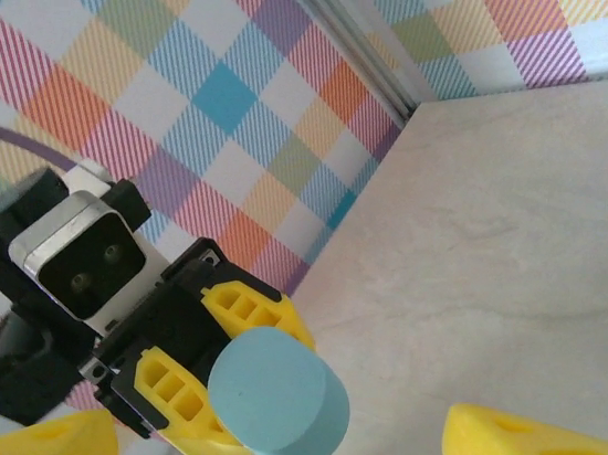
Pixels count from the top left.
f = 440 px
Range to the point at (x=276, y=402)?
5.7in
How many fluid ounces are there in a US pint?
There are 16 US fluid ounces in a US pint.
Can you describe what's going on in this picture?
A robot arm with yellow gripper fingers is holding a round, light blue object above a pale, faintly marbled surface. Behind it is a colorful checkered pattern with striped and solid diamonds. Two more yellow fingertips poke in along the bottom edge of the view.
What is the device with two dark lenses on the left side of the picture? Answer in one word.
Camera
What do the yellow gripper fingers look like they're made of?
Molded or printed plastic
